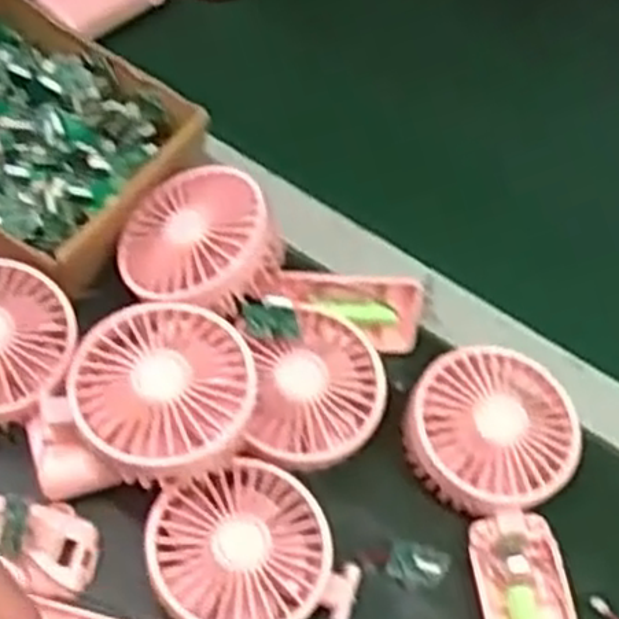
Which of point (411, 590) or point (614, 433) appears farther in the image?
point (614, 433)

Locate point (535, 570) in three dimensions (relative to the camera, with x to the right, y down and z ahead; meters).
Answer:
(0.116, 0.134, 0.505)

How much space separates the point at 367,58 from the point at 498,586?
42.2 cm

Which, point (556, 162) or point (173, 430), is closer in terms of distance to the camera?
point (173, 430)

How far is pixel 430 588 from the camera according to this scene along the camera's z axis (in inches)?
19.93

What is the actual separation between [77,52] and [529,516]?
372mm

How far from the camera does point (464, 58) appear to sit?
2.613ft

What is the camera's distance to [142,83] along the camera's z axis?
577 millimetres

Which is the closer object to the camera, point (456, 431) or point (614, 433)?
point (456, 431)

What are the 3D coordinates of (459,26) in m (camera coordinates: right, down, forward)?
(0.116, -0.221, 0.796)

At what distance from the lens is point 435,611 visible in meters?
0.50

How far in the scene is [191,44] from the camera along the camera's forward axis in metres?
0.69

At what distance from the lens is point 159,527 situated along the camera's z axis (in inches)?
18.01

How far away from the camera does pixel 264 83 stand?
720 mm

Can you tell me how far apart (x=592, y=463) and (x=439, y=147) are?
1.089 ft

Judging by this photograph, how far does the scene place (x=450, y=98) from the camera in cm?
79.2

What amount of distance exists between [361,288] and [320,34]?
0.858 ft

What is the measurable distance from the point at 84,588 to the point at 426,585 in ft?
0.58

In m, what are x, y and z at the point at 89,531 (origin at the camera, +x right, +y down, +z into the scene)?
(-0.111, 0.112, 0.478)

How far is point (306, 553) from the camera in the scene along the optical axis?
0.47 meters

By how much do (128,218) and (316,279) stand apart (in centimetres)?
11.0

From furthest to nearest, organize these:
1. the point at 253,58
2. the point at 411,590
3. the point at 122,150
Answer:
1. the point at 253,58
2. the point at 122,150
3. the point at 411,590

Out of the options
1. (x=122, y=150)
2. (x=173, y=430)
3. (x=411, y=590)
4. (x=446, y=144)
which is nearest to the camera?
(x=173, y=430)
